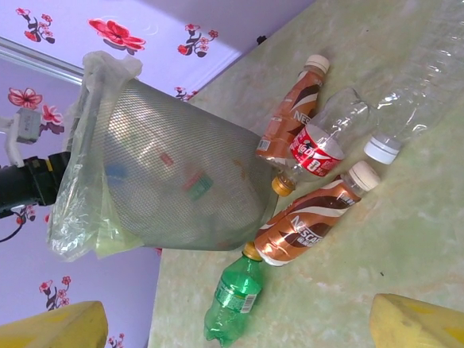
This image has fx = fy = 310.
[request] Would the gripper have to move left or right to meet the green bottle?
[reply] Right.
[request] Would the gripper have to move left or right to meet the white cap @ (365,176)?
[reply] Right.
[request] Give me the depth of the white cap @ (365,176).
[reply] ~32.9 cm.
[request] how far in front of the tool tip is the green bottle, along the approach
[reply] ~27.4 cm.
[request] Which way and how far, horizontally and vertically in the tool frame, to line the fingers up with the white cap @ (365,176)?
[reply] 14.0 cm to the right / 5.2 cm down.
